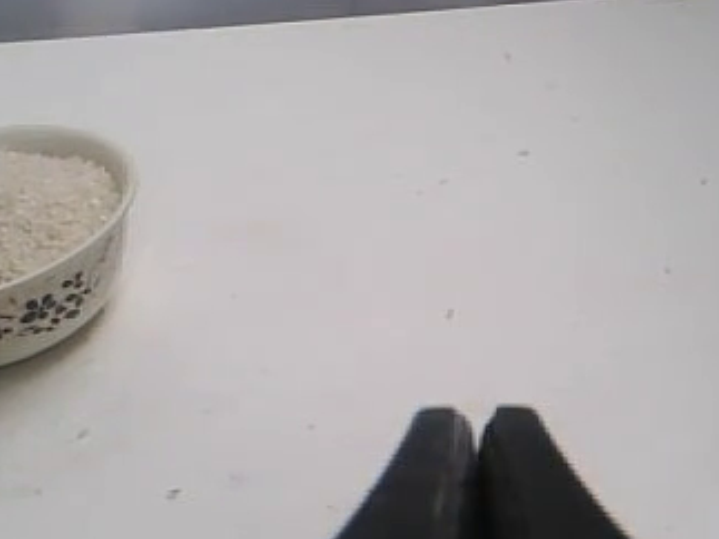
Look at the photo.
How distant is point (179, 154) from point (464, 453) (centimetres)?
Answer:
45.9 centimetres
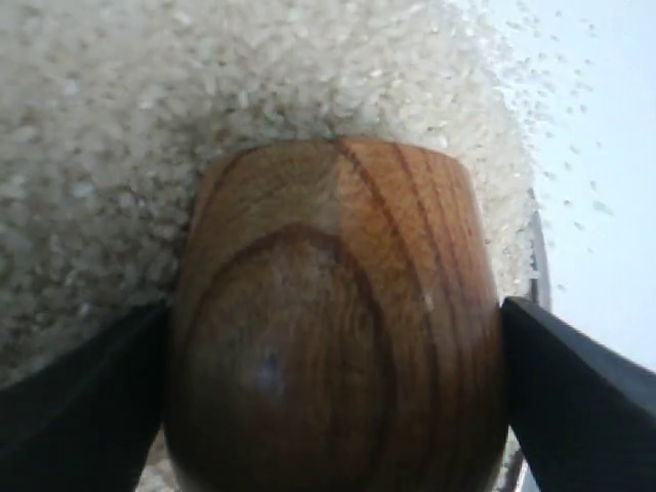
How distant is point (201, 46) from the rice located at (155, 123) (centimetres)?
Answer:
2.1 centimetres
